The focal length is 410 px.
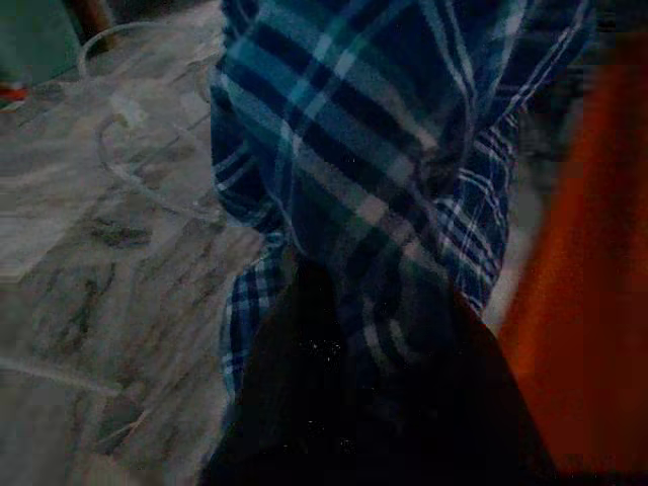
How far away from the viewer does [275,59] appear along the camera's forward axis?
0.069m

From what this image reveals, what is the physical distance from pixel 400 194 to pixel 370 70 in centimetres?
2.0

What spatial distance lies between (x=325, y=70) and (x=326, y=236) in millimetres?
26

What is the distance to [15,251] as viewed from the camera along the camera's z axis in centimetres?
100.4

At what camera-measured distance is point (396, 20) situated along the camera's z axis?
0.063 meters

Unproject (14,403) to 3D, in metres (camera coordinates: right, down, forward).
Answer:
(-0.571, 0.304, 0.752)

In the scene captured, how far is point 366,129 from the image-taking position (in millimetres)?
64

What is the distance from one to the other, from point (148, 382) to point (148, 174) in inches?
24.93

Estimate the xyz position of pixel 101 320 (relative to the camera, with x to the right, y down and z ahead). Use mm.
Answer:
(-475, 174, 867)

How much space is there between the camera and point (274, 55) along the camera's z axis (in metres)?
0.069

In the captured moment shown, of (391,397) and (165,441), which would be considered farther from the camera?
(165,441)

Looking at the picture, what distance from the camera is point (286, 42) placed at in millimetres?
68

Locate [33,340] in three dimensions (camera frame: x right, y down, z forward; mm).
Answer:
(-599, 210, 838)

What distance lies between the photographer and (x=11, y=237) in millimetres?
1039

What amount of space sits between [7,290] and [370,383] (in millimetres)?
1130

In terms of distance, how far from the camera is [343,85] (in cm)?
6.4

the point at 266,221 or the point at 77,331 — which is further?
the point at 77,331

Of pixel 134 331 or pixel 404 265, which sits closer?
pixel 404 265

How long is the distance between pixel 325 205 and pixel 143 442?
79.5 cm

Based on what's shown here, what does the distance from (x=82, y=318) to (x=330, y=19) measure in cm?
98.2

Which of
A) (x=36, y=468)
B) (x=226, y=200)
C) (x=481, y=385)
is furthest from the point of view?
(x=36, y=468)

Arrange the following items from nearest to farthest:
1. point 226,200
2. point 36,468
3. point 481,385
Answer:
point 481,385 < point 226,200 < point 36,468

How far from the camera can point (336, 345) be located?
0.068 m
